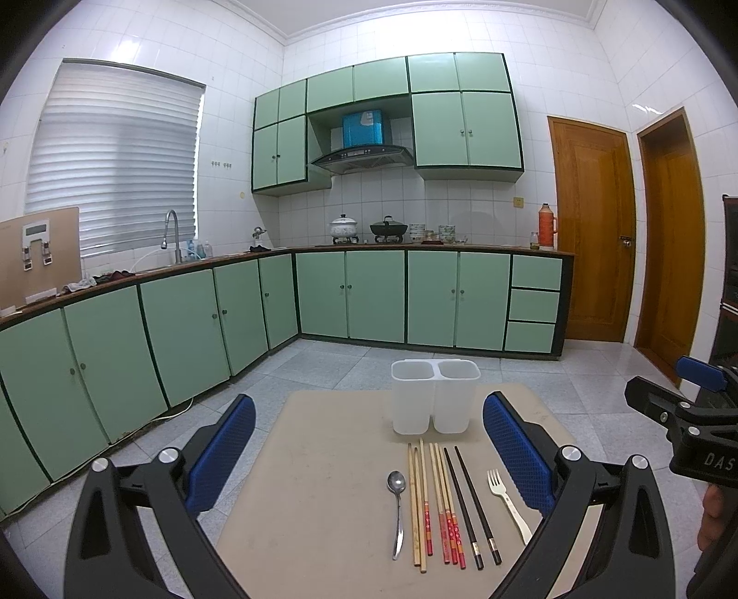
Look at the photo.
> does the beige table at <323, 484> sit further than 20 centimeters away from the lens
yes
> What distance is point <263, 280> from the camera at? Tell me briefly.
That's 190 centimeters.
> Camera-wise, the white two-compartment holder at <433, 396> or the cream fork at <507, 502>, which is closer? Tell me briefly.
The cream fork is nearer the lens.
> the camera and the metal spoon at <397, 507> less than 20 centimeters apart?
no
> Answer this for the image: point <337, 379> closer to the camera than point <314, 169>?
yes
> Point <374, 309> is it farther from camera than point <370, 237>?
no
